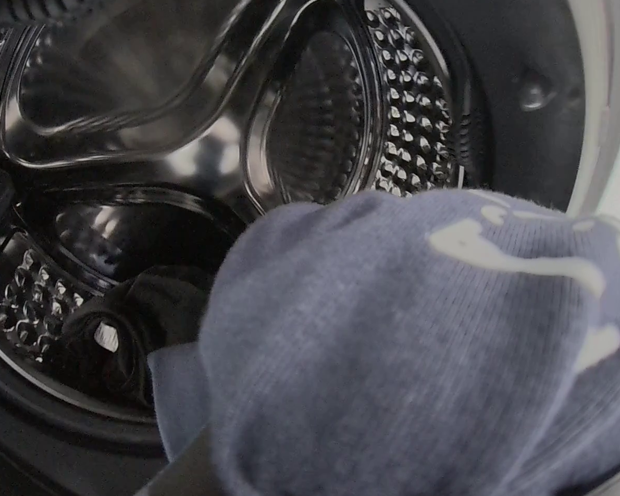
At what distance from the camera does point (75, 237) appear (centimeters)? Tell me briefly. The range from the camera to point (75, 237) is 27.5 centimeters.
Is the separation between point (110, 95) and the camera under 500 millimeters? Yep
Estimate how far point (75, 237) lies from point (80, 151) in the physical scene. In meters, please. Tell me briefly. The actual distance between point (80, 151) and point (75, 237) is close to 0.113 meters.
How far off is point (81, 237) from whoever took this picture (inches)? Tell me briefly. Measured from the camera, point (81, 237) is 11.0 inches away.
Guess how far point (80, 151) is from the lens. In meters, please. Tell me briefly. Point (80, 151) appears at a camera distance of 0.224 meters.
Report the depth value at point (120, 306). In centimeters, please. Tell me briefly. Looking through the camera, point (120, 306) is about 21.0 centimeters away.
